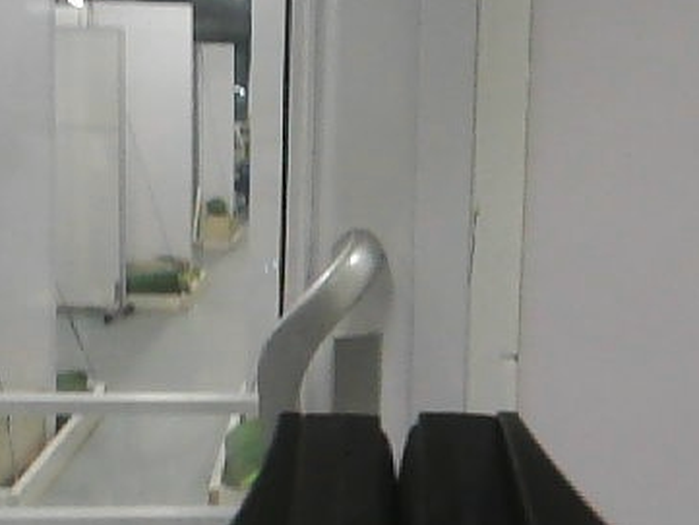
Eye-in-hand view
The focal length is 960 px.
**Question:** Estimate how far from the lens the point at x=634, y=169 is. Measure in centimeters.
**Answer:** Around 55.2 centimeters.

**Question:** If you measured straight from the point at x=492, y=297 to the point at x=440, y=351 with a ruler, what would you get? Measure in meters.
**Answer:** Around 0.044 meters.

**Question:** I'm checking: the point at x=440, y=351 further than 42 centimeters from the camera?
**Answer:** Yes.

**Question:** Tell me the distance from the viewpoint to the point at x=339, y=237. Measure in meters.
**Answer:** Around 0.534 meters.

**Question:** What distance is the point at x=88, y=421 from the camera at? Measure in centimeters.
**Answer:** Around 55.3 centimeters.

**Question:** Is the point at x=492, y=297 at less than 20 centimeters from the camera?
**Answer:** No.

